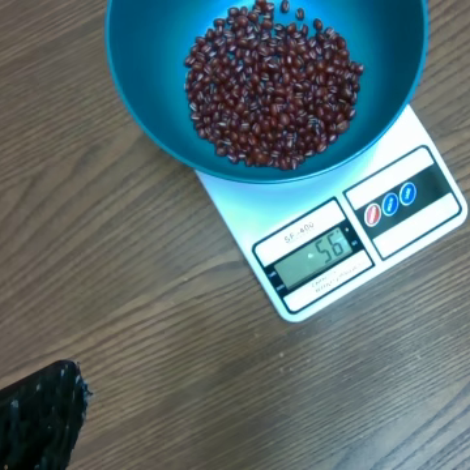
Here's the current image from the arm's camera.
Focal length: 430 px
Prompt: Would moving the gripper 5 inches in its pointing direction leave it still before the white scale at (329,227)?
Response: yes

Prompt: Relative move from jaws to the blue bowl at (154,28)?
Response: left by 3.2 inches, up by 2.9 inches, forward by 8.2 inches

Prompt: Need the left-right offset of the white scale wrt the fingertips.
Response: right by 1.0 inches

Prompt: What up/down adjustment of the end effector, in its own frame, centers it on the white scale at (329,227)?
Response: down by 2.0 inches

